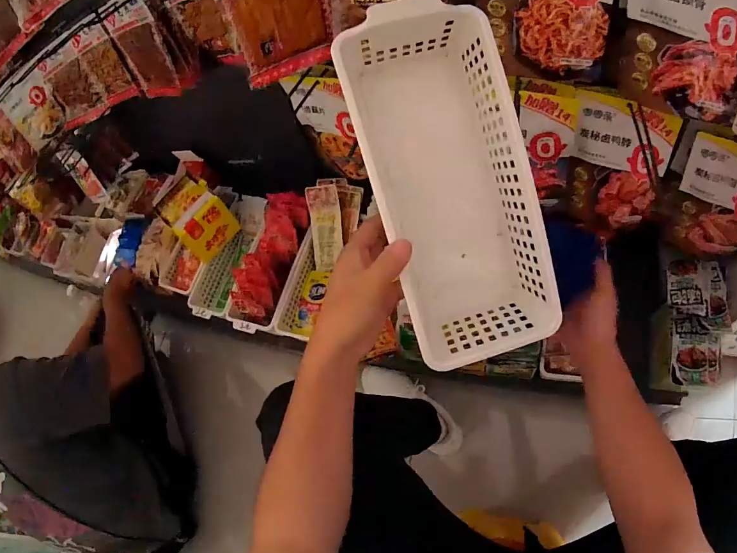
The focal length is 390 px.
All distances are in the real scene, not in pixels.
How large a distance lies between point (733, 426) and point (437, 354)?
905mm

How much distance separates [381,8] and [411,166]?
0.522 feet

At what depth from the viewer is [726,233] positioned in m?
0.468

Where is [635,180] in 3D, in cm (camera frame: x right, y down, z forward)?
(42.6, -16.0, 51.5)

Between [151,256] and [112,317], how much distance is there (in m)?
0.208

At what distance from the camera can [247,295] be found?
30.26 inches

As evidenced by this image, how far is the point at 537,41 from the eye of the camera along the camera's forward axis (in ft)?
1.315

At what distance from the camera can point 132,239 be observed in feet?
3.075

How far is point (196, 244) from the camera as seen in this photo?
2.716 feet

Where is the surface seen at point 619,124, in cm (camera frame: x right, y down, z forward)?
(37.5, -24.0, 47.9)

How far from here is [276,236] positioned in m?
0.816

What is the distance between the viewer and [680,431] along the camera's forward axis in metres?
0.594

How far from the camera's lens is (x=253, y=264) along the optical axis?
80.2cm

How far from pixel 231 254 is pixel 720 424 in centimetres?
127.9

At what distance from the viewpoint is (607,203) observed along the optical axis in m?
0.559

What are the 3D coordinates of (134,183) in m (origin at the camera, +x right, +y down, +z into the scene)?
(-0.751, -0.290, 1.062)
